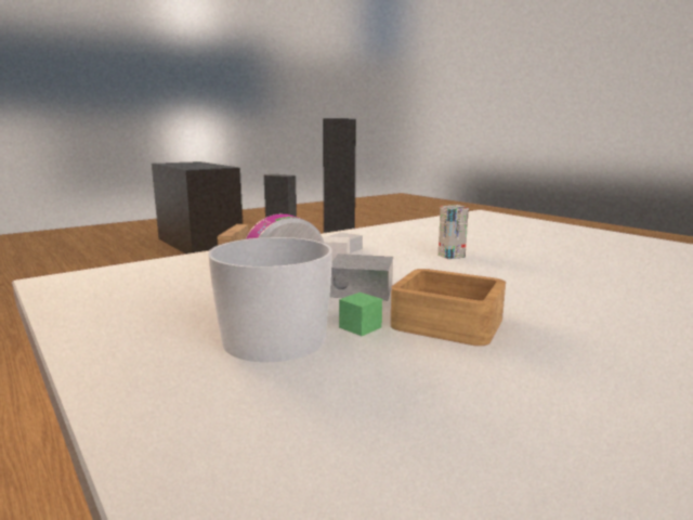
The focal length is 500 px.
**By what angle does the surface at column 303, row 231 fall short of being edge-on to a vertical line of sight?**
approx. 1°

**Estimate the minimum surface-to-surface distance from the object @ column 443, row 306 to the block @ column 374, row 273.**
approx. 1.0in

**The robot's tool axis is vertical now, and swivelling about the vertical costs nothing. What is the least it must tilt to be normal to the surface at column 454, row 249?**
approx. 90°

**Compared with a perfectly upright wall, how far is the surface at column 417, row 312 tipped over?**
approx. 0°

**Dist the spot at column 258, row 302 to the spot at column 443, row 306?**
approx. 6.1in

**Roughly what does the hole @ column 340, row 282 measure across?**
approx. 0.7in

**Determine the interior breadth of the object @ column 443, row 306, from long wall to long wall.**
approx. 2.5in

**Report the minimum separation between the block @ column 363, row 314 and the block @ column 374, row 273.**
approx. 2.2in

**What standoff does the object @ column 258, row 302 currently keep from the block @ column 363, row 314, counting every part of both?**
approx. 0.5in

